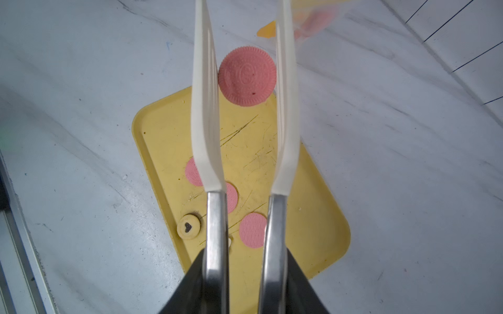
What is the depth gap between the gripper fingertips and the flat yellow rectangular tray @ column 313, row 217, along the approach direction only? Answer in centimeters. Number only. 12.9
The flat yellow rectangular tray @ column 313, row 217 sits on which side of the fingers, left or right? right
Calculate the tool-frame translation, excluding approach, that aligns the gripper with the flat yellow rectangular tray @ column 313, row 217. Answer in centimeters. right by 9.8, down by 9.9
